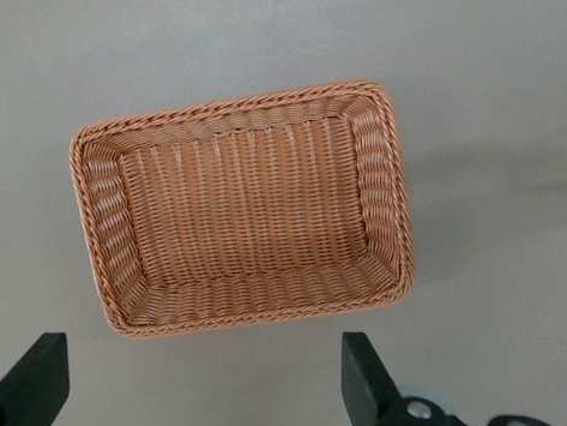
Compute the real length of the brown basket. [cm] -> 34.1
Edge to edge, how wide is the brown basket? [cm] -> 23.9
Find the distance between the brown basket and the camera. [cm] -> 54.7
